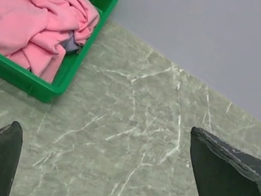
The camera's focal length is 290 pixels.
Tell me the distance from the camera to the lavender-grey t-shirt at (70, 44). (in mm) Leave out the unit.
589
Tell me the distance from the camera to pixel (229, 44). (in mm) Leave out the unit.
757
Tell me the distance from the camera to pixel (101, 126). (in mm) Leave out the unit.
568
Tell me the distance from the camera to pixel (51, 166). (in mm) Leave out the unit.
470
Tell me the distance from the camera to pixel (75, 101). (in mm) Leave out the unit.
566
